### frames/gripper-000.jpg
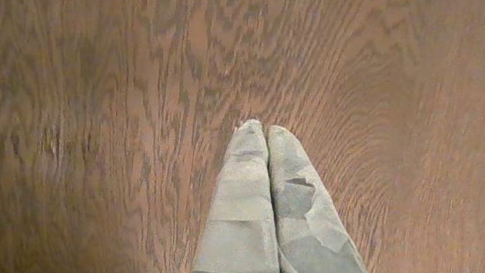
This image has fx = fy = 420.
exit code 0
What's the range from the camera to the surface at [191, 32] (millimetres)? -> About 527 mm
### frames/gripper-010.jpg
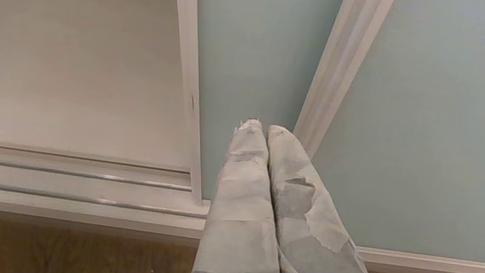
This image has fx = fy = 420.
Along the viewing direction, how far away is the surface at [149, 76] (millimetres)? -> About 747 mm
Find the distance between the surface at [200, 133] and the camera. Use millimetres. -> About 455 mm
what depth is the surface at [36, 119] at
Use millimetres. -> About 696 mm
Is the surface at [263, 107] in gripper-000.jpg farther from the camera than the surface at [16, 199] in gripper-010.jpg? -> No
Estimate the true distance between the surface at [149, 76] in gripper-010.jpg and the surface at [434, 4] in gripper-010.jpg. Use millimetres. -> About 572 mm
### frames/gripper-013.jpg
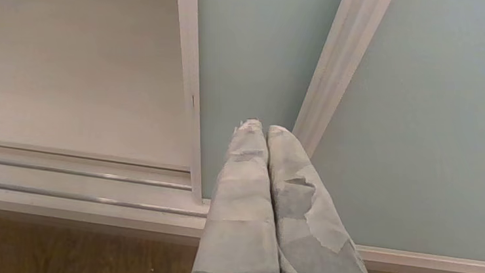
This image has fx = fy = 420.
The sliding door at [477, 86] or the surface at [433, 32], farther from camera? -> The sliding door at [477, 86]
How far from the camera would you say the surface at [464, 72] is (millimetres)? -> About 301 mm
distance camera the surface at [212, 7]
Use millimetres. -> About 289 mm
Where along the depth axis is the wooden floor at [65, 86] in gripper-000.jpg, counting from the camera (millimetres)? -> About 523 mm
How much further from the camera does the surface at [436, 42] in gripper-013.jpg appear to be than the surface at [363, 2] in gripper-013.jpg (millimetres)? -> About 43 mm
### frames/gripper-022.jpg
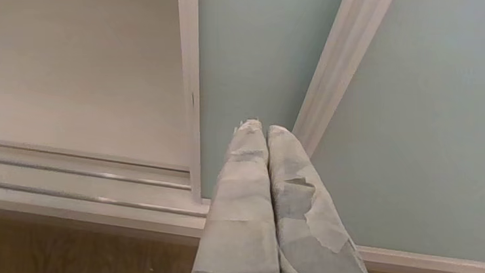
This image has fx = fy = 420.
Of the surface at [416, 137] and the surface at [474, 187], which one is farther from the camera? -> The surface at [474, 187]
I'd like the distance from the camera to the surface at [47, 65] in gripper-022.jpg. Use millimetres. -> About 741 mm
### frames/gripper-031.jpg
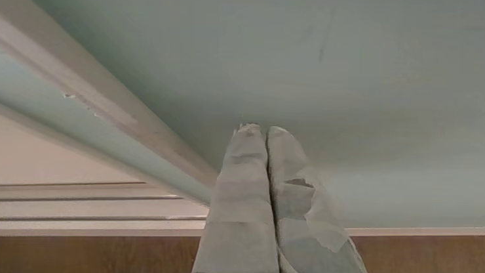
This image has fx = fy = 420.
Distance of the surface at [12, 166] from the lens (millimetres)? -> About 878 mm
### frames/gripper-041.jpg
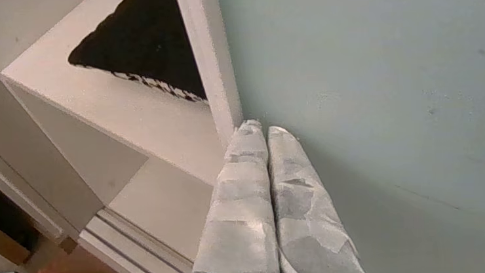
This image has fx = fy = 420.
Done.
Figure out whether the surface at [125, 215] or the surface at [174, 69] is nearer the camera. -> The surface at [174, 69]
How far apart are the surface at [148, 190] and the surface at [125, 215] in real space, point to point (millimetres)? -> About 81 mm
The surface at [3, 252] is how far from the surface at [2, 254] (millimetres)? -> About 6 mm
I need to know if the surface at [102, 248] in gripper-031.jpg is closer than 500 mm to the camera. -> No
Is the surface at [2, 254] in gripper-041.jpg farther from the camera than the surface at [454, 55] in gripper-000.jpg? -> Yes
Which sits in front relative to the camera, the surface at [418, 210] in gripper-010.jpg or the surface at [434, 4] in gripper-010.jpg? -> The surface at [434, 4] in gripper-010.jpg
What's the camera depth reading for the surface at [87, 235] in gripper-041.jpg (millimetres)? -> About 991 mm
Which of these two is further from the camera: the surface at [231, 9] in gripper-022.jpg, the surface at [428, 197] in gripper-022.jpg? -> The surface at [428, 197] in gripper-022.jpg
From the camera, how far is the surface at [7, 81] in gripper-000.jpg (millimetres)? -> About 517 mm
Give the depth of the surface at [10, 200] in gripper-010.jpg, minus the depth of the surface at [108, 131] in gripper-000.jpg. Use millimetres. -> 103 mm
